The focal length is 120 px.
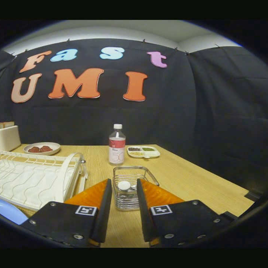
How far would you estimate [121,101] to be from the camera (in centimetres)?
72.8

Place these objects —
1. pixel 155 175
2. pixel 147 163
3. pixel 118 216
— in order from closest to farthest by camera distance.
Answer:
pixel 118 216, pixel 155 175, pixel 147 163

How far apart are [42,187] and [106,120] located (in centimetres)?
56.9

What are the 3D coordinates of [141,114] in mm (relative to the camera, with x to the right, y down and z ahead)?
(48, -144, 774)

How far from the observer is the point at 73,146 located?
24.56 inches

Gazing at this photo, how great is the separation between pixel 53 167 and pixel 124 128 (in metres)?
0.506

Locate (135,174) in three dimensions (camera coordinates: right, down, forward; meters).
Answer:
(0.007, 0.149, 0.379)

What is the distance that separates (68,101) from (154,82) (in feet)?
1.885

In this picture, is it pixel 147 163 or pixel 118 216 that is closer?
pixel 118 216

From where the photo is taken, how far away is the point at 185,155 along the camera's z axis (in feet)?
3.011

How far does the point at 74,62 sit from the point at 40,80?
0.856ft

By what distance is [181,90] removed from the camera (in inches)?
31.84

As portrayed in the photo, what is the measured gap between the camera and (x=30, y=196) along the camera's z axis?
17.1cm

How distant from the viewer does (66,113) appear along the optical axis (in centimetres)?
65.4

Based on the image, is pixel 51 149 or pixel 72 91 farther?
pixel 72 91

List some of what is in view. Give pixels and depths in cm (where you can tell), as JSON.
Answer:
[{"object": "wooden table", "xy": [192, 179], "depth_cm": 36.2}, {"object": "wire basket", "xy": [132, 186]}, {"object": "light blue plate", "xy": [0, 208]}, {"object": "white toaster", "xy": [4, 136]}, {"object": "white divided dish", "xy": [143, 152], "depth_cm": 57.7}, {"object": "clear bottle", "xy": [116, 144]}]

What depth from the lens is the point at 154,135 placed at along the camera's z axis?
2.703 feet

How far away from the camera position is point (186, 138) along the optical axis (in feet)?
2.918
